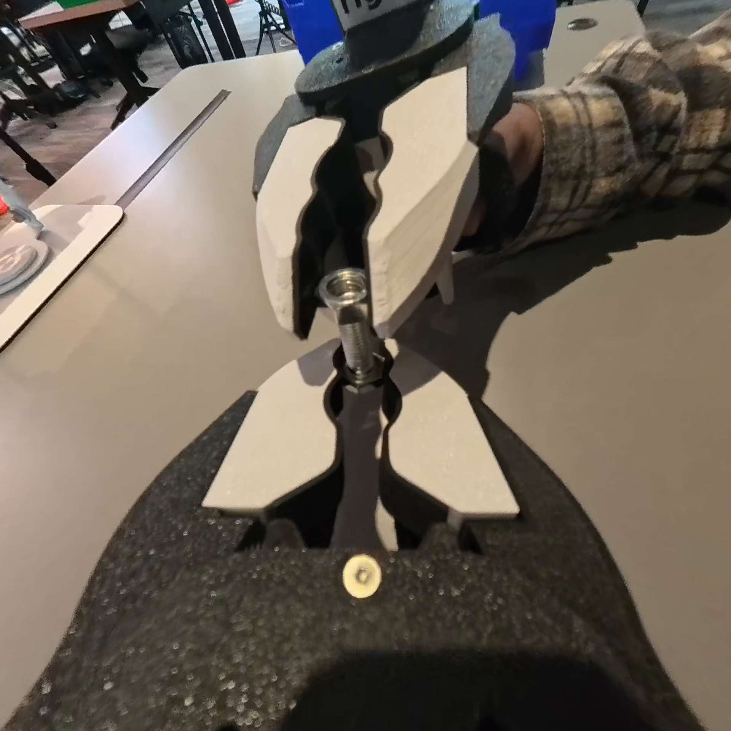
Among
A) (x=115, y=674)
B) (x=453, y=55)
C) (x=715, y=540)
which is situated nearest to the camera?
(x=115, y=674)

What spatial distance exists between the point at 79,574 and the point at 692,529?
12.32 inches

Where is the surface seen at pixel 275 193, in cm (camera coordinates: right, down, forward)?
(-2.9, -5.6, 10.0)

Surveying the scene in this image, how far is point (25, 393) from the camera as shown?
24.9 cm

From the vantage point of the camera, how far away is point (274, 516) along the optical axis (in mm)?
62

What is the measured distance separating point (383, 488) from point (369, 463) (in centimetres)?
10.3

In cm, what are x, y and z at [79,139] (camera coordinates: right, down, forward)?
(-245.9, -194.5, 263.6)

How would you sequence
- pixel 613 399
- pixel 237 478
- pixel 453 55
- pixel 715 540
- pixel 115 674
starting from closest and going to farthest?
pixel 115 674, pixel 237 478, pixel 453 55, pixel 715 540, pixel 613 399

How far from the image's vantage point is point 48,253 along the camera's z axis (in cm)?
33.6

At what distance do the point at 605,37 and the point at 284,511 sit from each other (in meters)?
0.626

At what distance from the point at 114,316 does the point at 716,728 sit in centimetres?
42.7

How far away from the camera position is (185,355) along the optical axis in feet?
0.789

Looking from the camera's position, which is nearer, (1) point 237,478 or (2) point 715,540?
(1) point 237,478

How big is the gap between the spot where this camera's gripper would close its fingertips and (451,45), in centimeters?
11.1

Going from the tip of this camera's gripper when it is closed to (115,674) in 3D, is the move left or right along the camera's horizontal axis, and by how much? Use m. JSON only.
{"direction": "left", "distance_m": 0.031}

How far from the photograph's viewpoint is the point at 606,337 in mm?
188

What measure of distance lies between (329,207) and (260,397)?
0.064m

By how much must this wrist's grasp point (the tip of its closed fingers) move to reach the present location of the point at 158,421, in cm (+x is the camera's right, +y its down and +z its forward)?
(-14.4, 4.9, 7.0)

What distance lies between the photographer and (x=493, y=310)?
0.212 m

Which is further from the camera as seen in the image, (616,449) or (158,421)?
(158,421)

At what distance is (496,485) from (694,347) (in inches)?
7.72

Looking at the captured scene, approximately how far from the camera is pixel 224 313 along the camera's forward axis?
0.837ft

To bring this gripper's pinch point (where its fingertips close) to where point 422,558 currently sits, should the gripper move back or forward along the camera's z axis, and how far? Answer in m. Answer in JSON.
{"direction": "back", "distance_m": 0.092}

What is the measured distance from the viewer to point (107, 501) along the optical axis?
191 millimetres

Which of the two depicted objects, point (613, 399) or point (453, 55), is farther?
point (613, 399)

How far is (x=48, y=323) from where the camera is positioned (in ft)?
0.945

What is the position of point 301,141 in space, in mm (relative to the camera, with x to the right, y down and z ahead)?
(-23, -82, 112)
